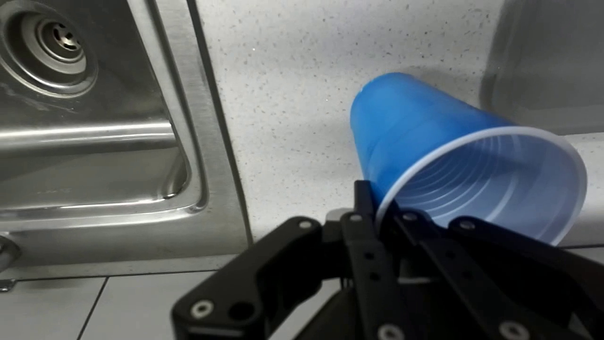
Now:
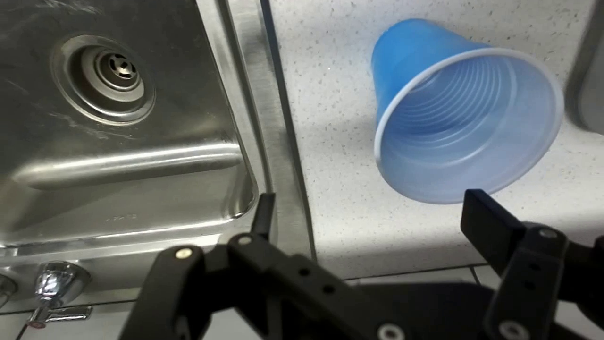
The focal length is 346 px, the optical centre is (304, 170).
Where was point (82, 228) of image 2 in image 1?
[13, 199]
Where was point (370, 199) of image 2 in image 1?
[306, 186]
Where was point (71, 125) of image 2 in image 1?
[9, 94]
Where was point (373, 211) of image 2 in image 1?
[310, 199]
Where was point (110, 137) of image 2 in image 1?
[50, 109]
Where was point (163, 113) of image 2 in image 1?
[106, 88]
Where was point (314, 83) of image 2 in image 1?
[246, 65]
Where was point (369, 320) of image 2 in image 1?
on the gripper
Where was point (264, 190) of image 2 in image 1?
[200, 170]
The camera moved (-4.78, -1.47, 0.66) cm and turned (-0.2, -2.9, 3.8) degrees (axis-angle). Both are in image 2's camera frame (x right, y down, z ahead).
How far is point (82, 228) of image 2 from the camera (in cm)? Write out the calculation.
Same point in image 1: (13, 199)
Lens distortion: small
With the camera's turn undone = (13, 199) rotated by (0.2, 2.9, -3.8) degrees = (44, 215)
Parallax in x = 44 - 82 = -38 px
Pixels from centre = 44 - 304 = -260 px
Depth = (focal length * move right - pixels from centre * move ahead) / parallax = (346 * (-4.78) - (-260) * 0.66) / (-38) = (-1653.88 - (-171.6)) / (-38) = -1482.28 / (-38) = 39.0 cm
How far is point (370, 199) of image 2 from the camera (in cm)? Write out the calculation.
Same point in image 1: (306, 186)
Lens distortion: small
With the camera's turn undone = (306, 186) rotated by (0.2, 2.9, -3.8) degrees = (325, 184)
Parallax in x = 325 - 370 = -45 px
Pixels from centre = 325 - 304 = 21 px
Depth = (focal length * move right - pixels from centre * move ahead) / parallax = (346 * (-4.78) - 21 * 0.66) / (-45) = (-1653.88 - 13.86) / (-45) = -1667.74 / (-45) = 37.1 cm
